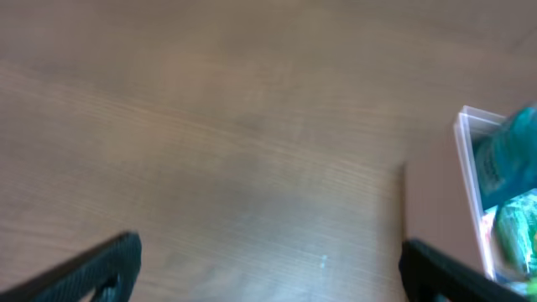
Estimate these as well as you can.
Input: How big is the gap between the gripper tips and the bottle @ x=506, y=150, in inches?
Output: 9.7 inches
